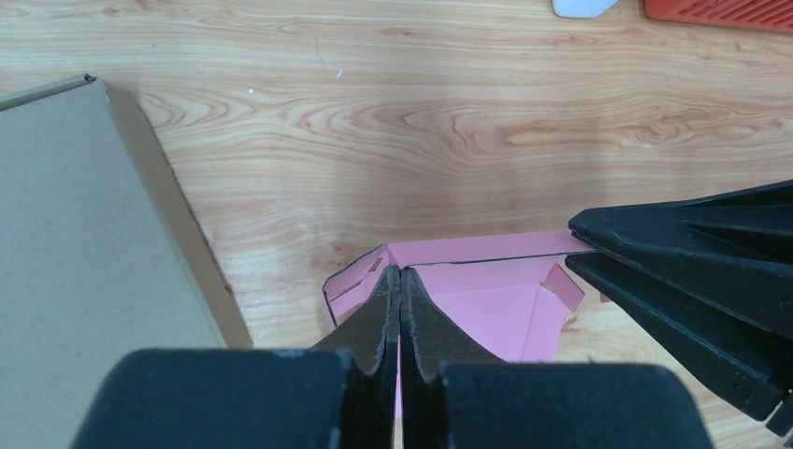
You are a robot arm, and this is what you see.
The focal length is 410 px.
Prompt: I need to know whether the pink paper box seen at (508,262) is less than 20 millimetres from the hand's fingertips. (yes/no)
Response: No

